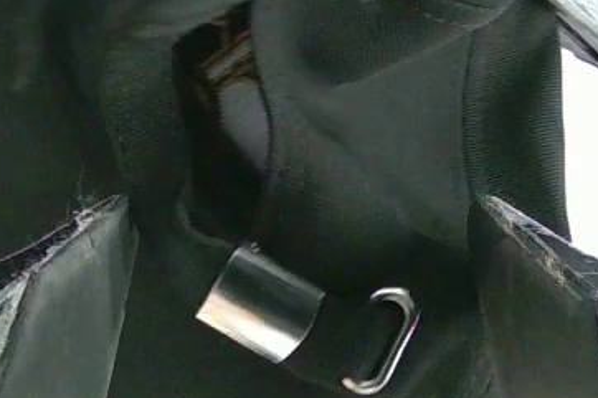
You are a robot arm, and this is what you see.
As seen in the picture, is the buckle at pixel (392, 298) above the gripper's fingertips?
no

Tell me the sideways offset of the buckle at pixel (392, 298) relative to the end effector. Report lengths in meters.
0.023 to the right

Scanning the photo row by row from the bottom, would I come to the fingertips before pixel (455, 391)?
no

